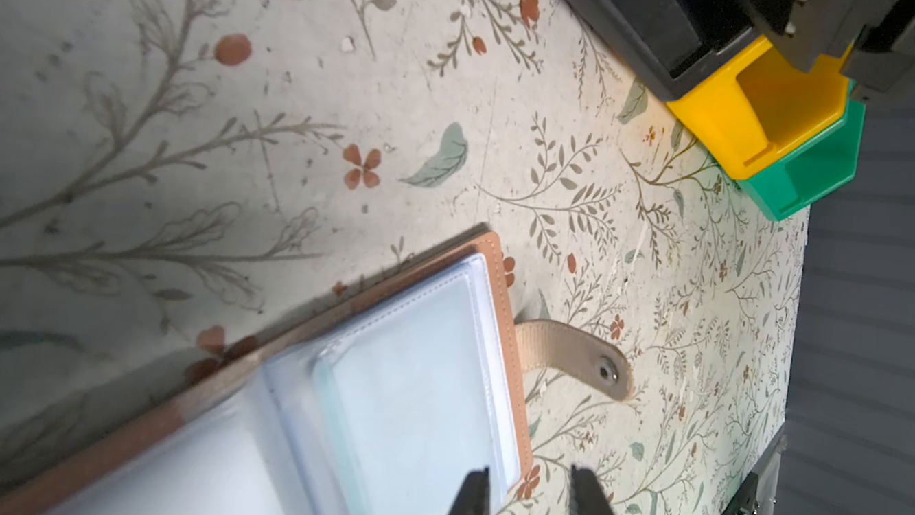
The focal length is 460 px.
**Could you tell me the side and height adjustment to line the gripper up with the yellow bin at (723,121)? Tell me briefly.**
I'd say 10 centimetres to the right and 3 centimetres up.

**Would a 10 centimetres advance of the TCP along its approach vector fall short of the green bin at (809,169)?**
Yes

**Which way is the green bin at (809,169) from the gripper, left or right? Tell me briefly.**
Right, that's it.

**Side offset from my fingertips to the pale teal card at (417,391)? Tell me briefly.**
From here, 3 centimetres to the left.

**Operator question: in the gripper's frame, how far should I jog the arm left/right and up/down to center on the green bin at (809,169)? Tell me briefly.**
It's 23 centimetres to the right and 4 centimetres down.

